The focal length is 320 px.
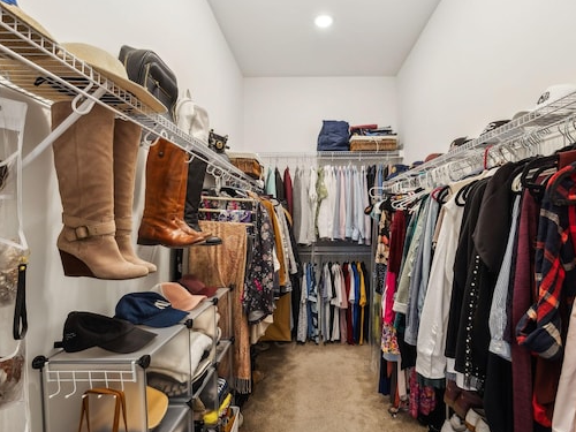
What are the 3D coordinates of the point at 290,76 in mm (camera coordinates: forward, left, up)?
(3713, -46, 1583)

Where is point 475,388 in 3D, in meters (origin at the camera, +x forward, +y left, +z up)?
(1.00, -0.61, -0.56)

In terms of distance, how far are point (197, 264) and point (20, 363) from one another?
109 centimetres

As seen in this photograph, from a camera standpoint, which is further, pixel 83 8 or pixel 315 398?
pixel 315 398

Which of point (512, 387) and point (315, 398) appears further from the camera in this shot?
point (315, 398)

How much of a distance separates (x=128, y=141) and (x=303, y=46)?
261cm

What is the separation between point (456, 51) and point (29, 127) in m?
2.43

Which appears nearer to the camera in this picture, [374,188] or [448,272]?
[448,272]

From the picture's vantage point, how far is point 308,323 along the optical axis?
3.29 meters

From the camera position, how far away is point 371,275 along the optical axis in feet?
10.3

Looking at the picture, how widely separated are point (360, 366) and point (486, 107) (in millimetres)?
2216

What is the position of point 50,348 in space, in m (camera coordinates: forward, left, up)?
(1.03, 0.73, -0.41)

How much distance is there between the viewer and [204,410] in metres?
1.41

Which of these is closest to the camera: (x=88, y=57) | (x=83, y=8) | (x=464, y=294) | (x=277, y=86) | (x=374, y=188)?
(x=88, y=57)

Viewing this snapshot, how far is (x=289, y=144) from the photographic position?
12.1 ft

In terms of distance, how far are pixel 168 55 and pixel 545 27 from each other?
1.88 m

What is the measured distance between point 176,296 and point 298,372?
5.63 ft

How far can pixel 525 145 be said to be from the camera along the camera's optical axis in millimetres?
1332

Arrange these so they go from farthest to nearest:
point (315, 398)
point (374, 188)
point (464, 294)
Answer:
point (374, 188), point (315, 398), point (464, 294)

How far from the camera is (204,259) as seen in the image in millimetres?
1816

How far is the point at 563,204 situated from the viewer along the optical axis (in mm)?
727

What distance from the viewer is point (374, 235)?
117 inches

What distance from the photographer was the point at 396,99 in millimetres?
3613
